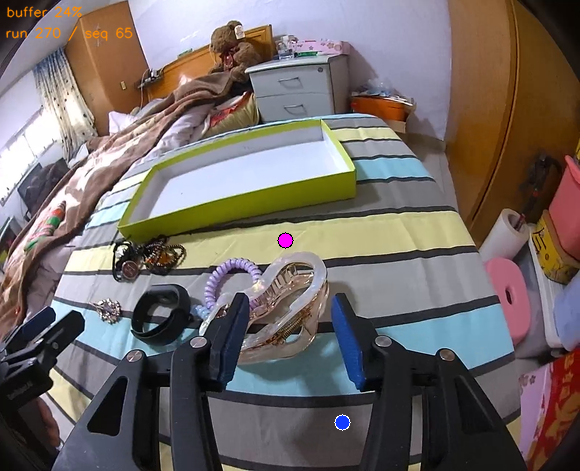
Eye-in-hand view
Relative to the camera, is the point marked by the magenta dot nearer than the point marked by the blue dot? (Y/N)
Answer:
N.
